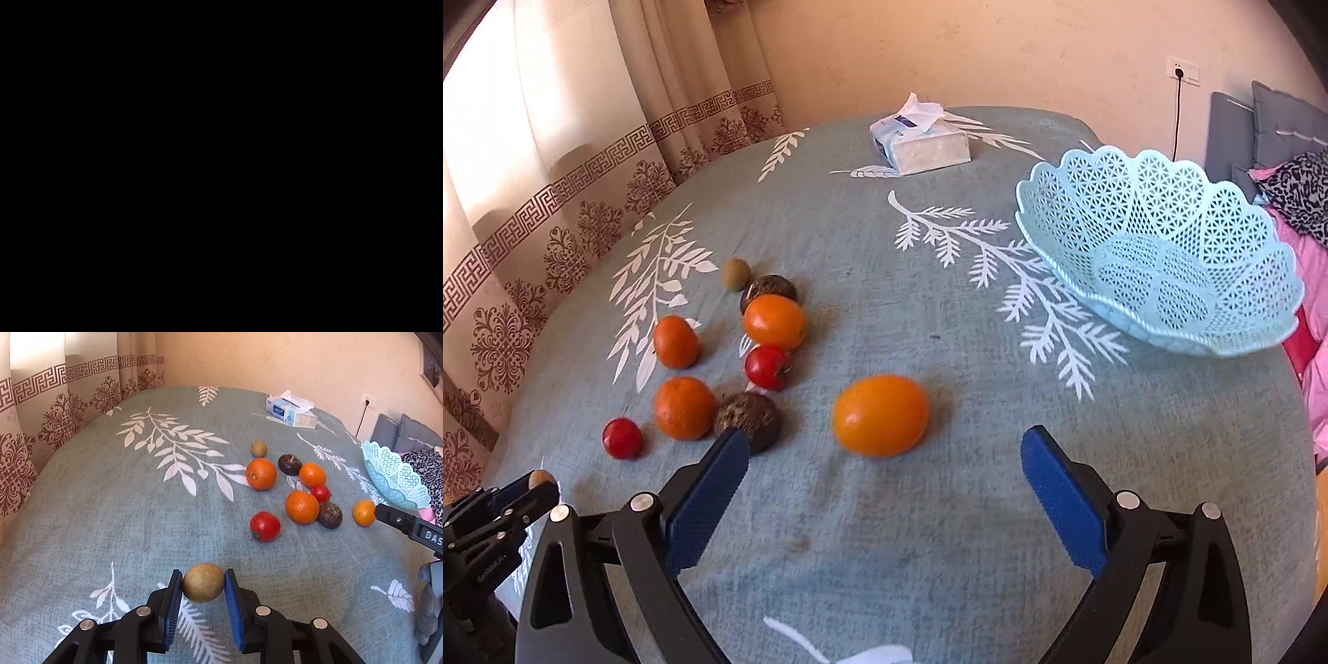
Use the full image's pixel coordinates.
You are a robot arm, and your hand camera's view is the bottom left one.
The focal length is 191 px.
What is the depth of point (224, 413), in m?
0.40
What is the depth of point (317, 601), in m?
0.14
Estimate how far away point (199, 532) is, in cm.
18.0
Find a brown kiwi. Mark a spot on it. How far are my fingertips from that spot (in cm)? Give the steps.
Where the fingertips would meet: pixel (202, 576), depth ≈ 13.1 cm
Brown kiwi: pixel (203, 582), depth ≈ 10.9 cm
Ahead = object depth − fingertip depth = 10.9 − 13.1 = -2.2 cm
Right of the fingertips ≈ 0.0 cm
Down from the fingertips ≈ -0.2 cm
Distance = √(ahead² + right² + down²) = √((-2.2)² + 0.0² + (-0.2)²) = 2.2 cm
